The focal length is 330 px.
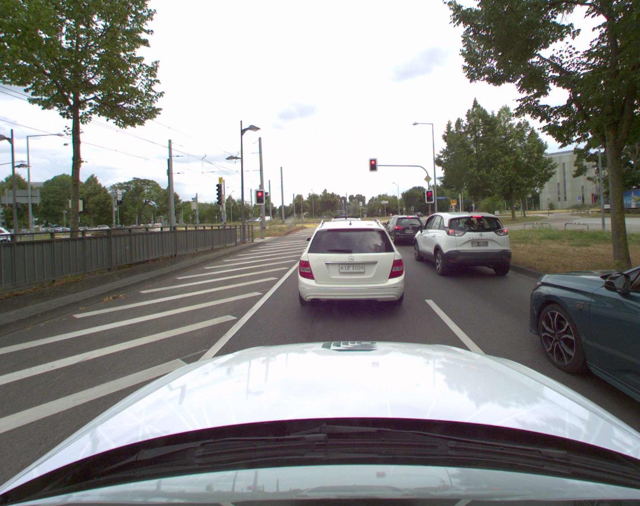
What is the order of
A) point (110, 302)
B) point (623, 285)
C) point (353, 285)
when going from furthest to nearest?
point (110, 302) > point (353, 285) > point (623, 285)

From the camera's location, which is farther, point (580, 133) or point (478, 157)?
point (478, 157)

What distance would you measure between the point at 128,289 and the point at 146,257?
1.99 meters

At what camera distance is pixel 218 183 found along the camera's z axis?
837 inches

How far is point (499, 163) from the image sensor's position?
28663 millimetres

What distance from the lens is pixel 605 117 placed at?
6.41m

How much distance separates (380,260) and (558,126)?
24.5ft

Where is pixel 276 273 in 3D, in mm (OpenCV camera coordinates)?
(-1118, 496, 9134)

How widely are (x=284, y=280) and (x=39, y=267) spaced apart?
4403 millimetres

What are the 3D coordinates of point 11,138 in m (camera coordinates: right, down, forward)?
(-16.44, -6.14, 18.57)

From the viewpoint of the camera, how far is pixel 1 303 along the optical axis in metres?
5.45

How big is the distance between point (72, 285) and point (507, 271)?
9.30 metres

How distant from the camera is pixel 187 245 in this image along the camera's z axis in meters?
11.4

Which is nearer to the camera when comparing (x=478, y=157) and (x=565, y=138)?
(x=565, y=138)

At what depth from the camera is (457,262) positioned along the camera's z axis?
7663 mm

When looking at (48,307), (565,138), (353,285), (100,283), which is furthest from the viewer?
(565,138)

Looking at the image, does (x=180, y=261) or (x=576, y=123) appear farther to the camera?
(x=180, y=261)

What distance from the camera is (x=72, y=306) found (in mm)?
5995

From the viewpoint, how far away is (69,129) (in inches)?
289

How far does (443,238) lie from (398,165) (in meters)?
17.3

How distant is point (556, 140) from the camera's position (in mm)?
8287

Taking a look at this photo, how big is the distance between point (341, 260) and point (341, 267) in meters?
0.11

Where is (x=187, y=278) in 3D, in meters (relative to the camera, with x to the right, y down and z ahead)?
(-3.27, 0.60, 8.73)
